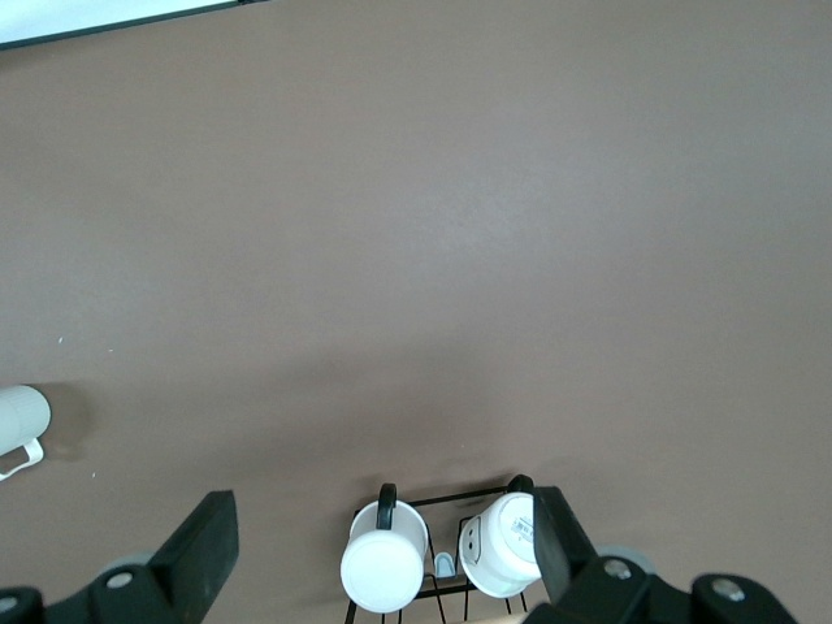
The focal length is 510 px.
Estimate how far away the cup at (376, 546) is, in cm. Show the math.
Real span ≈ 7.8 cm
Edges: (350, 539), (423, 559)
Span in pixels = √((423 − 350)² + (559 − 539)²) = 76 px
Depth = focal length × real span / span in pixels = 510 × 7.8 / 76 = 52.3 cm
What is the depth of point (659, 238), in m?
0.633
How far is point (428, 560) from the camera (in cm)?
66.3
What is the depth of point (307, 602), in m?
0.684
